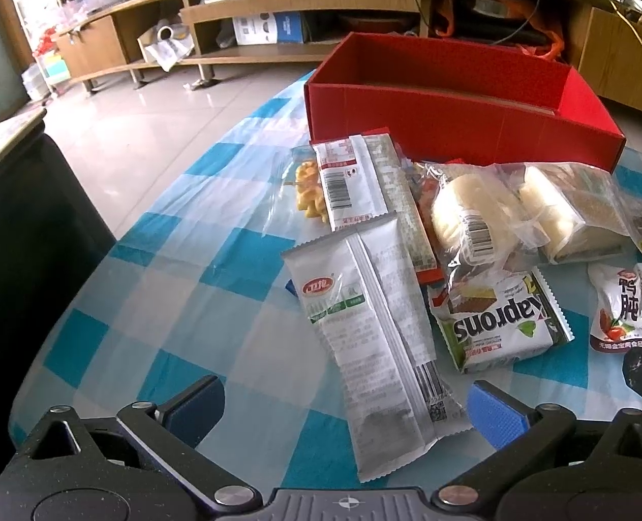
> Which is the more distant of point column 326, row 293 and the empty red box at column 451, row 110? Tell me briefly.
That's the empty red box at column 451, row 110.
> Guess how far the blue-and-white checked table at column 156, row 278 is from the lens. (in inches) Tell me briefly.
Somewhere near 10.8 inches.
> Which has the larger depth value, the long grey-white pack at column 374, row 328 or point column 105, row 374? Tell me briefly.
Farther: point column 105, row 374
